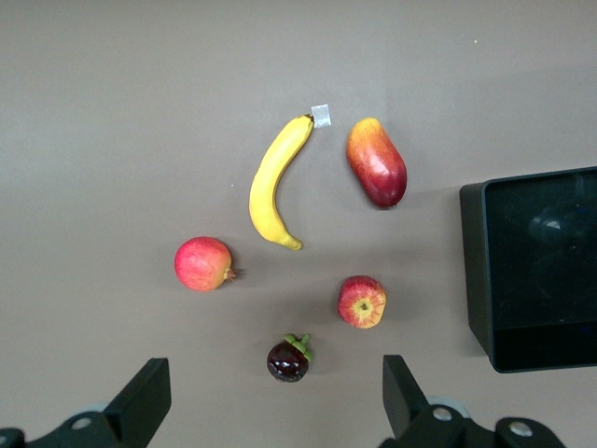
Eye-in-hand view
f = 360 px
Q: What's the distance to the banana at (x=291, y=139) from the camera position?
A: Approximately 48.7cm.
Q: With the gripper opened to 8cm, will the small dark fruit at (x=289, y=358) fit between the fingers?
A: Yep.
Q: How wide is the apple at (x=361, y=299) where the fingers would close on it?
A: Approximately 6.1cm.
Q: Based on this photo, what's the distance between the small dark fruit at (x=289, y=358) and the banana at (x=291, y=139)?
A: Approximately 30.6cm.
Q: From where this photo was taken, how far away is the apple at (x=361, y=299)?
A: Approximately 47.8cm.
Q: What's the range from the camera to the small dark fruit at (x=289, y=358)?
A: Approximately 51.3cm.
